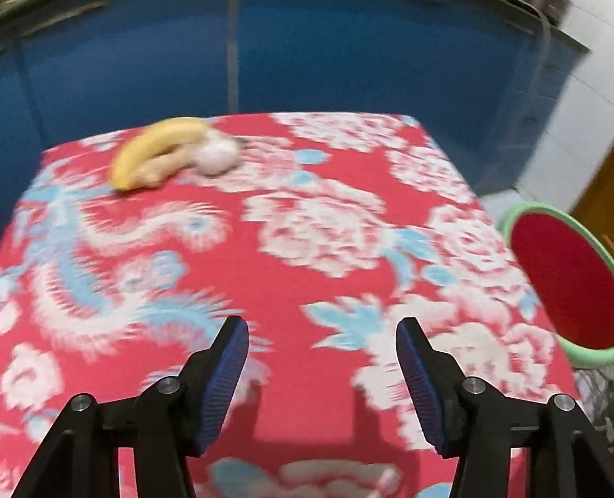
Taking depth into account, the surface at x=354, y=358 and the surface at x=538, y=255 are 0.40 m apart.
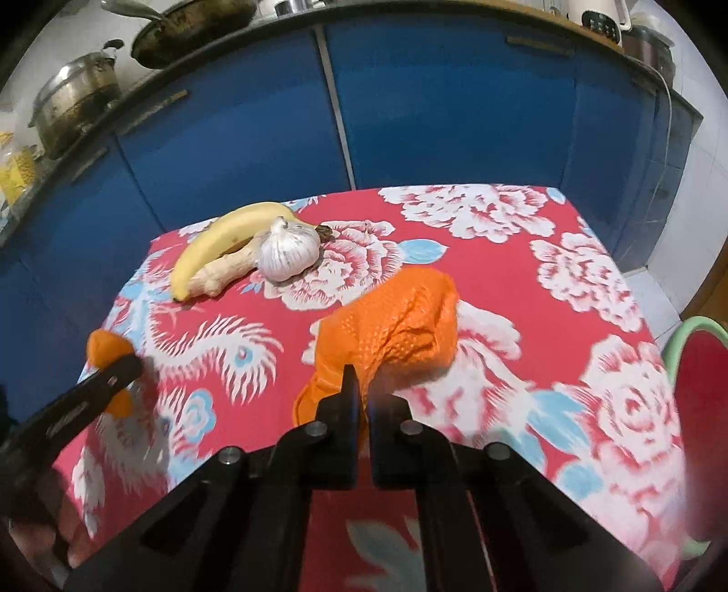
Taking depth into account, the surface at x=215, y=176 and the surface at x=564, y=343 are 0.51 m apart.
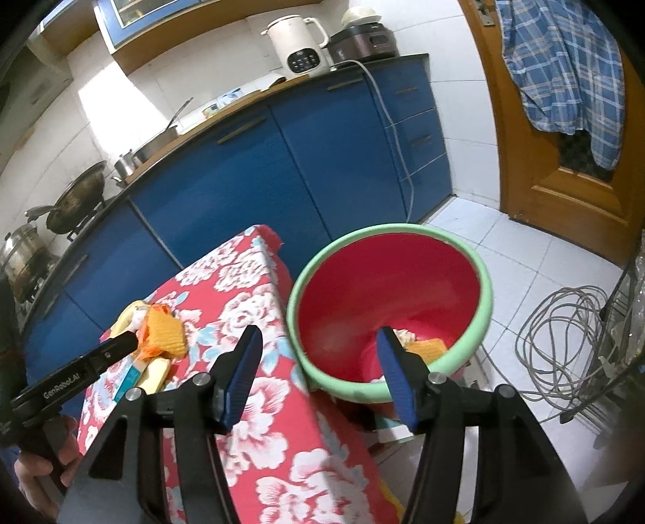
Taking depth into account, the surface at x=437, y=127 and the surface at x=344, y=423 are 1.21 m apart.
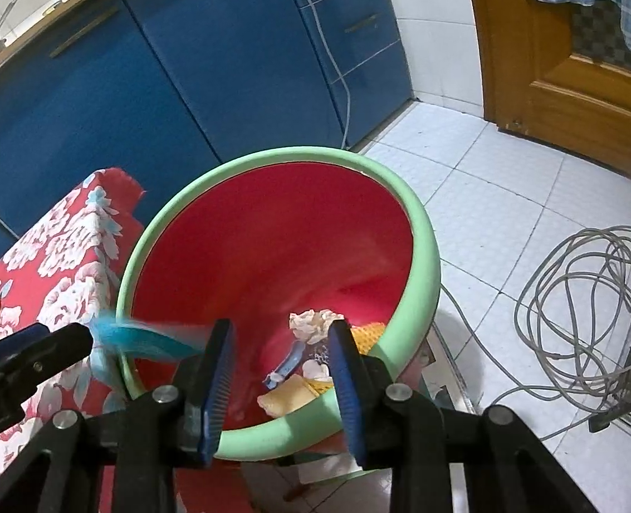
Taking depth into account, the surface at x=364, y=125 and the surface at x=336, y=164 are 0.86 m apart.
